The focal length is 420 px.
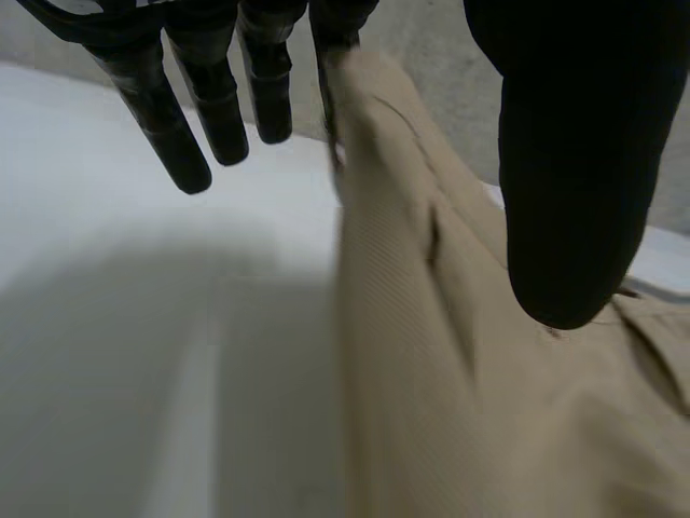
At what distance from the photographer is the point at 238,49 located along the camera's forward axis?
20.44 inches

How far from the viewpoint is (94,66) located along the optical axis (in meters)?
0.500

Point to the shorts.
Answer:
[454,409]

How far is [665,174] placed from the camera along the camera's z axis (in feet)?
2.393

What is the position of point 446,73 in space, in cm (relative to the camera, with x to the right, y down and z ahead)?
(13.9, -26.0, 58.1)

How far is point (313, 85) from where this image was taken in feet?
1.826

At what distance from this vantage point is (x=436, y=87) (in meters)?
0.588

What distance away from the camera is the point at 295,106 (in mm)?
564

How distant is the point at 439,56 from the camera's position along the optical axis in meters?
0.568

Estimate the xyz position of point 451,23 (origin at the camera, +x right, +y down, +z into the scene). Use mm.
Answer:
(138, -314, 551)

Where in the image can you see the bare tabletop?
(130,377)

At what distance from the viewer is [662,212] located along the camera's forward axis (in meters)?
0.770
